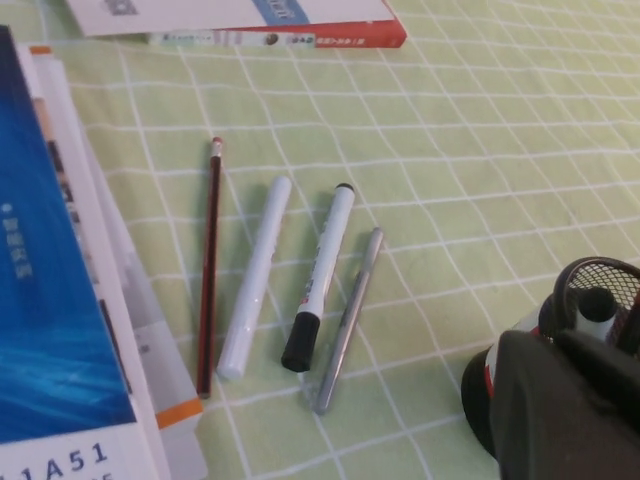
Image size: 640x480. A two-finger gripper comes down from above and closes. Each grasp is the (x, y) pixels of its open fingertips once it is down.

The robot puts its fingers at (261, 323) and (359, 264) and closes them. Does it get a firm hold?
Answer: No

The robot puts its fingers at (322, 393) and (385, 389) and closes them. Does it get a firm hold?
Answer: No

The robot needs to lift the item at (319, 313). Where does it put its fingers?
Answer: [[294, 259], [346, 280]]

